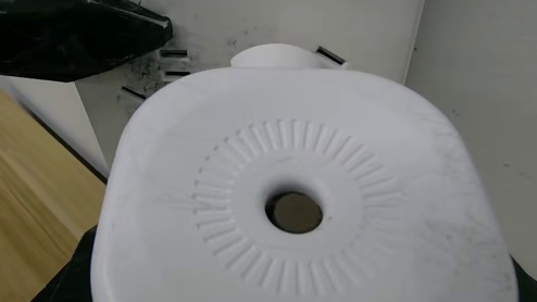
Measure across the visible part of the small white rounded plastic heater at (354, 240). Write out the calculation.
Actual size ≈ 6.0 cm
Opposite edges: (96, 240), (502, 240)
Size in pixels = 502 − 96 = 406 px
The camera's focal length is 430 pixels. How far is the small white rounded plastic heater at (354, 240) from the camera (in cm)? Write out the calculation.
Depth = focal length × actual size / size in pixels = 430 × 6.0 / 406 = 6.4 cm
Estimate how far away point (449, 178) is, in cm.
6.6
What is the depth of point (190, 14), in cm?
10.0
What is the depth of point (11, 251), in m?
0.355
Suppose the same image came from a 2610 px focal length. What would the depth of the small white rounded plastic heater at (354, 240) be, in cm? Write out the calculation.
Depth = focal length × actual size / size in pixels = 2610 × 6.0 / 406 = 38.6 cm
